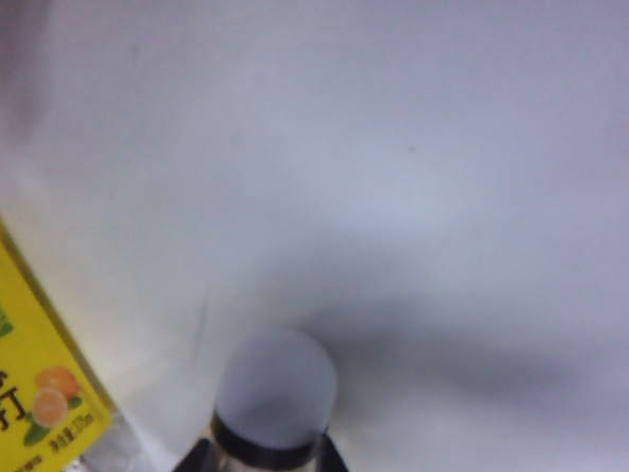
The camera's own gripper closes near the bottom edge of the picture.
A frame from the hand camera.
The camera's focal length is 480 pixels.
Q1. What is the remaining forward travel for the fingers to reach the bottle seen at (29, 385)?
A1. Approximately 4.5 centimetres

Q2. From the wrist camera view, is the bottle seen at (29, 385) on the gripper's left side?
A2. Yes

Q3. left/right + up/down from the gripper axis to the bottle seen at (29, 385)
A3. Left by 7.8 centimetres, down by 2.7 centimetres

